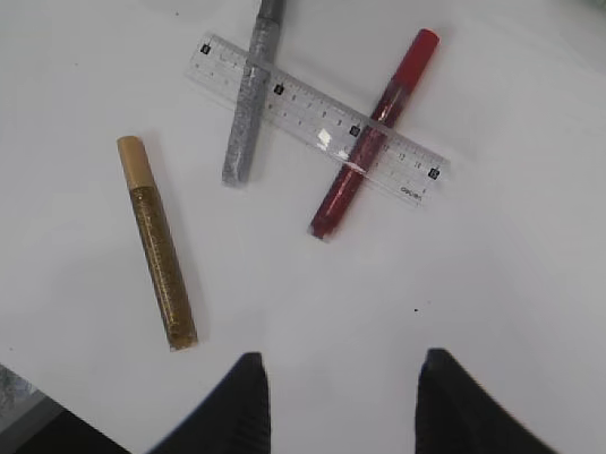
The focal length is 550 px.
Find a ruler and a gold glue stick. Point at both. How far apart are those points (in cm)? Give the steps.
Ruler: at (406, 170), depth ≈ 30.4 cm
Gold glue stick: at (172, 297), depth ≈ 32.4 cm
Gap in the image plane ≈ 15.1 cm
Depth gap = 32.4 - 30.4 = 2.0 cm
Total distance = sqrt(gap in the image plane^2 + depth gap^2) = sqrt(15.1^2 + 2.0^2) = 15.2 cm
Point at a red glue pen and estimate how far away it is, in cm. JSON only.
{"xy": [393, 101], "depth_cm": 30.8}
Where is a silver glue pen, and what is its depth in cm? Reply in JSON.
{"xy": [265, 36], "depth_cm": 32.0}
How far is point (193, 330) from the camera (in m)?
0.329
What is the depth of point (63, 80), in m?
0.352
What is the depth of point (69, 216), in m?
0.349
